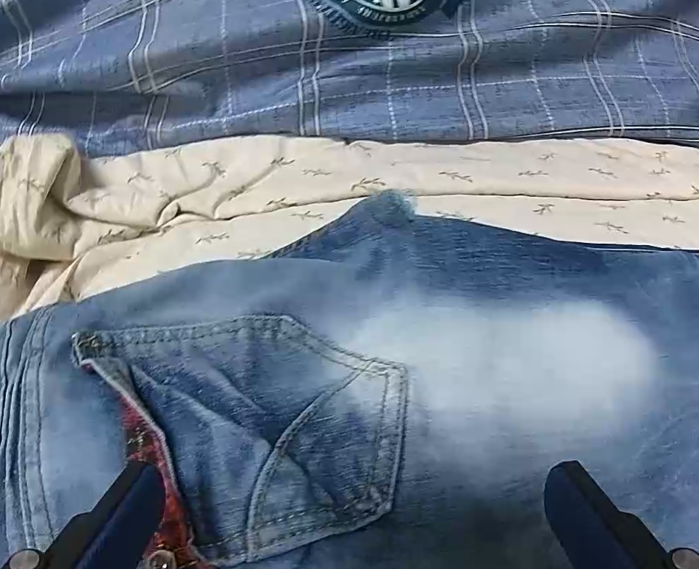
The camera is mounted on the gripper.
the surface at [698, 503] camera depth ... 5 in
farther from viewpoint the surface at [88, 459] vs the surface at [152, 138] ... the surface at [152, 138]
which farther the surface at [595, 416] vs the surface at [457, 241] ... the surface at [457, 241]
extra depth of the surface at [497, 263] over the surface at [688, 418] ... 3 in
